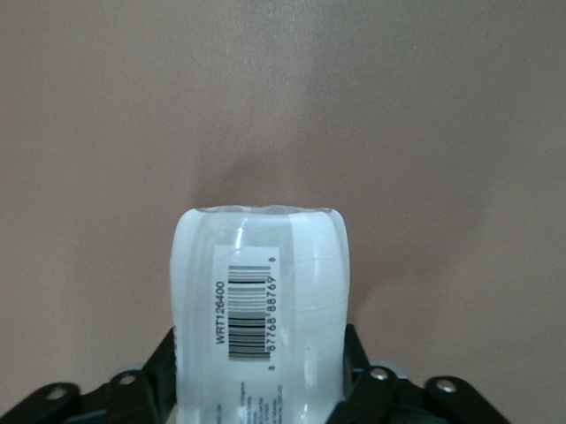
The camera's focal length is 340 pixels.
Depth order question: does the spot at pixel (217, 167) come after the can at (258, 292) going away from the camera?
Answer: yes
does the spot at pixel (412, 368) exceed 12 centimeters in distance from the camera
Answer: yes
